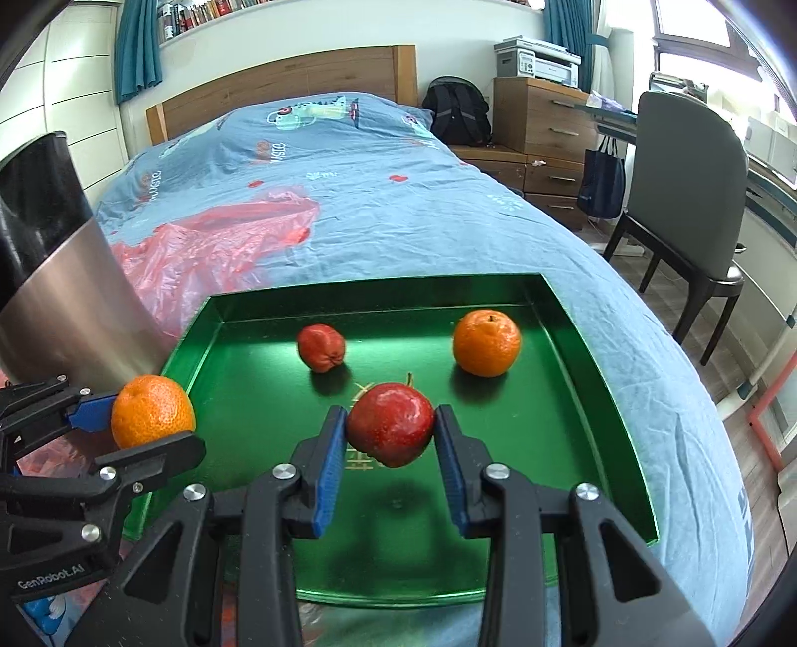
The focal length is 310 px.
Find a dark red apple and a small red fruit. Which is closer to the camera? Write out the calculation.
Dark red apple: pixel (388, 425), depth ≈ 10.4 cm
Small red fruit: pixel (322, 347), depth ≈ 19.8 cm
Comparison: 10.4 < 19.8
Answer: dark red apple
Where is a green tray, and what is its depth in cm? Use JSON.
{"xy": [391, 547], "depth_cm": 12.7}
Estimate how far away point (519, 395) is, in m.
0.187
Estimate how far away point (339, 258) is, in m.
0.320
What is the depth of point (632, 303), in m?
0.247
